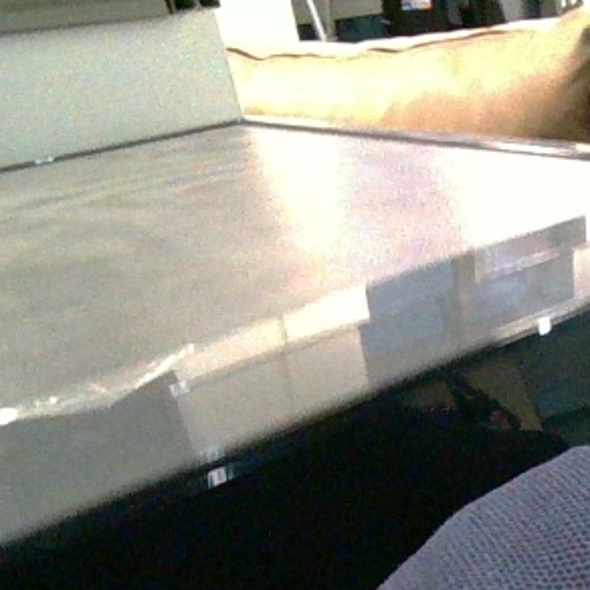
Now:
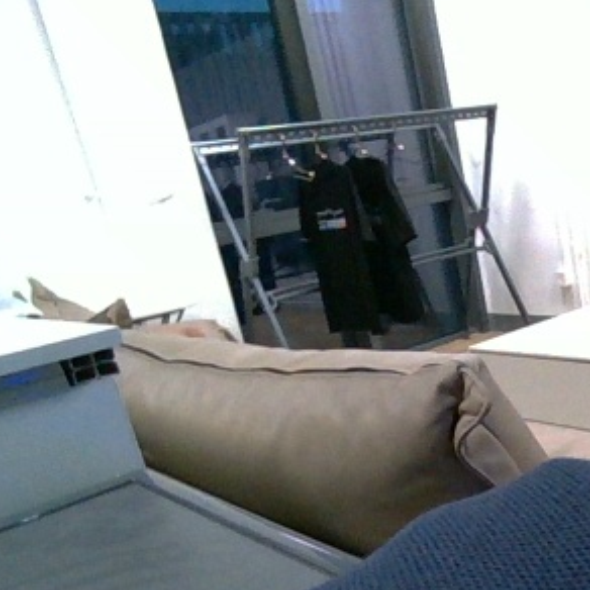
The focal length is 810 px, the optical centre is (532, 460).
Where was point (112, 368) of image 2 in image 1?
[211, 0]
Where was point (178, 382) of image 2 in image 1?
[275, 76]
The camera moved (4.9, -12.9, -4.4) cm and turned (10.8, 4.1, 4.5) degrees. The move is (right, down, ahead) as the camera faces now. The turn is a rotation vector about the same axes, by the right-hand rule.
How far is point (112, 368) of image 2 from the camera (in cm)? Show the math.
In image 1: (211, 0)
Lens distortion: too large to triangulate
Estimated depth ≈ 65.8 cm
